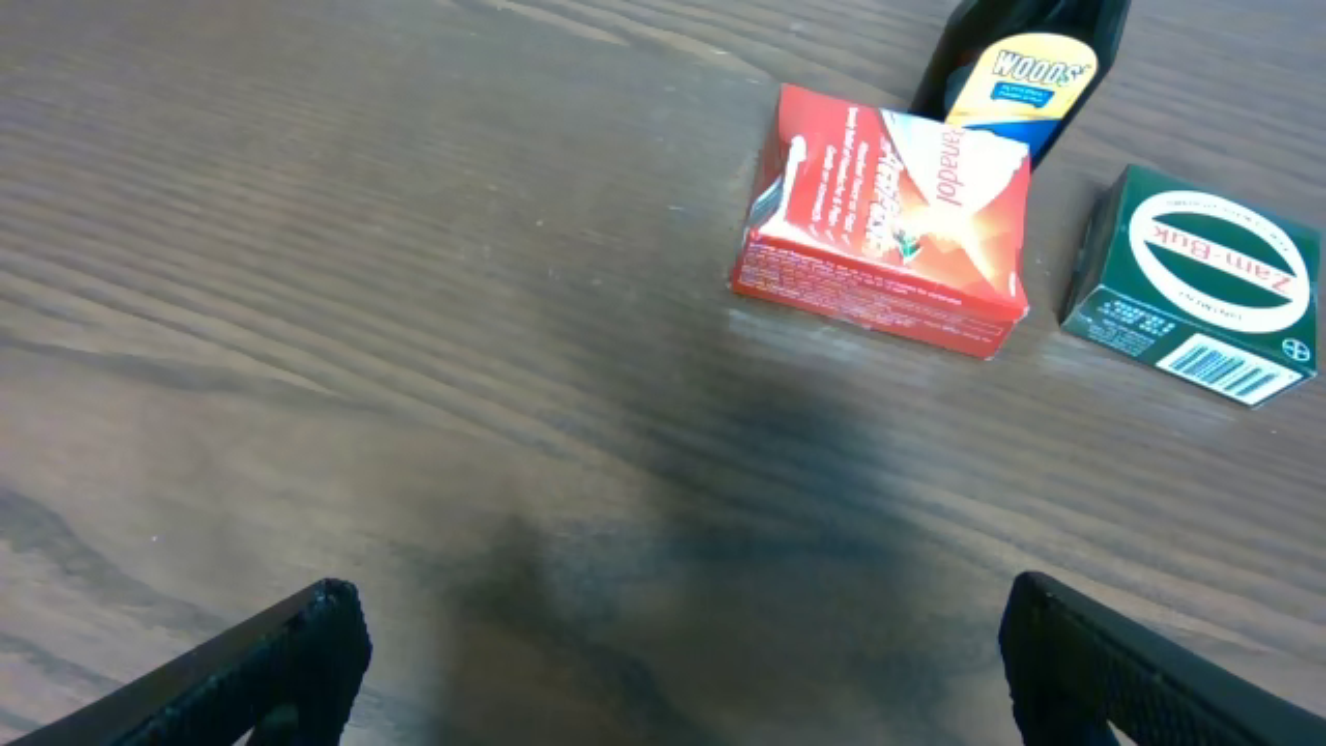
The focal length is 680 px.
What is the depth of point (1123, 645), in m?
0.070
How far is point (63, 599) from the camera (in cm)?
16.7
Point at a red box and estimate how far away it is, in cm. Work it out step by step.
Location: (881, 245)
Opposite edges: (755, 190), (1019, 253)
Span in the image = √((1019 - 755)² + (253 - 190)²) = 271 px
Actual span ≈ 8.2 cm
Depth = focal length · actual span / span in the image = 680 · 8.2 / 271 = 20.6 cm
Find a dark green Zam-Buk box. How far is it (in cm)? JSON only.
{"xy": [1194, 276], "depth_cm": 20.8}
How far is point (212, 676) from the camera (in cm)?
6.9
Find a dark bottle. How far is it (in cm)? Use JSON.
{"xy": [1024, 52], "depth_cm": 20.2}
